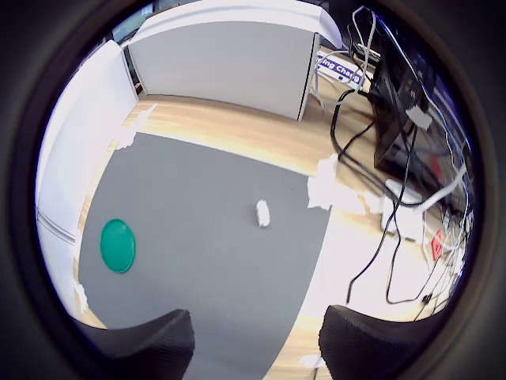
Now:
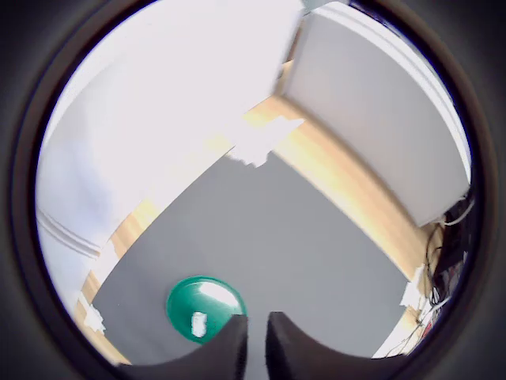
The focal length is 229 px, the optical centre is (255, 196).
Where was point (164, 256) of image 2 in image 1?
[97, 220]
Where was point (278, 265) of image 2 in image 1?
[147, 198]
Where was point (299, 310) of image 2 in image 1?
[168, 228]
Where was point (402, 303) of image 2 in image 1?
[311, 203]
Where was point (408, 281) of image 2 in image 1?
[307, 176]
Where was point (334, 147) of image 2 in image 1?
[180, 105]
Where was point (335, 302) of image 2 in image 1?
[198, 214]
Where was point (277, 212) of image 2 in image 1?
[142, 165]
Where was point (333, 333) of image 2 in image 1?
[210, 247]
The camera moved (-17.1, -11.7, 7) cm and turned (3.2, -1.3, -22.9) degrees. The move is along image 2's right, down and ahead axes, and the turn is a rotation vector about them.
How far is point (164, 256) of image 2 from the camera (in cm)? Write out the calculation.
Match in image 1: (97, 220)
Lens distortion: too large to triangulate
Estimated depth ≈ 21.9 cm
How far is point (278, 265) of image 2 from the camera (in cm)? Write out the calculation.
Match in image 1: (147, 198)
Lens distortion: too large to triangulate
Estimated depth ≈ 23.2 cm
